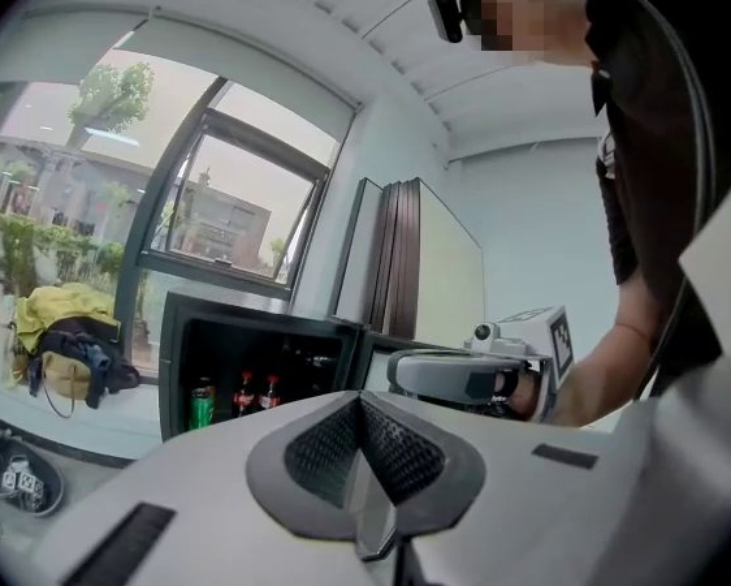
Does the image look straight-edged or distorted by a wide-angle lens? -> Distorted by a wide-angle lens
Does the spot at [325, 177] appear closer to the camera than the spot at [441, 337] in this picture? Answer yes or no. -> no
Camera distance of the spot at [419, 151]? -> I'd say 56.8 in.
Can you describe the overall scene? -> A person in dark clothing stands at the right of a bright room with white walls, with one hand at a grey and white device. Near the large windows is an open dark cabinet holding drinks, and a pile of clothes and a bag sits on the ledge to the left. Part of a light grey gripper fills the foreground.
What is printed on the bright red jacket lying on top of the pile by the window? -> The jacket on the pile is yellow-green, not red.
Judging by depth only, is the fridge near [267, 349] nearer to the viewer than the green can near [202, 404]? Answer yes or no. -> no
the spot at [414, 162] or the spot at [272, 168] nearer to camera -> That would be the spot at [272, 168].
